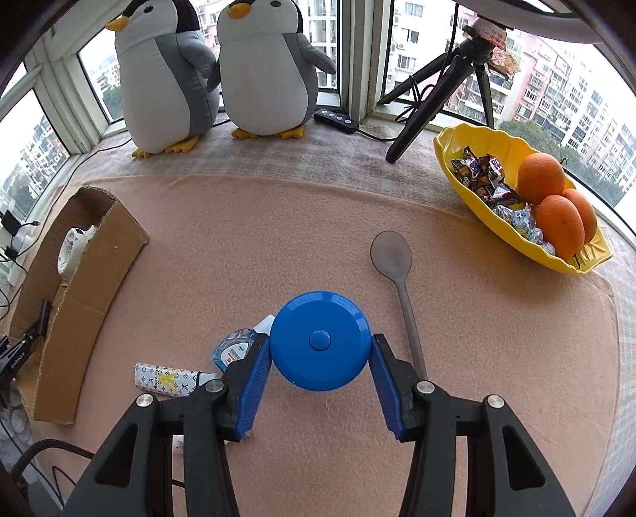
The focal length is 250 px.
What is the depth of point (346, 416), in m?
0.152
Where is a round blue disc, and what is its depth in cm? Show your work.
Pixel: (318, 336)
Edge pixels: (269, 341), (370, 341)
Apparent size = 370 − 269 = 101 px
Actual size ≈ 4.8 cm
Distance from the camera = focal length × actual size ÷ apparent size = 250 × 4.8 ÷ 101 = 11.9 cm
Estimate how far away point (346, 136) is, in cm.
29.0
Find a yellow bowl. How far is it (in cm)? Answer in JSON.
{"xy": [484, 140], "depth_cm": 23.6}
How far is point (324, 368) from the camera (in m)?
0.107
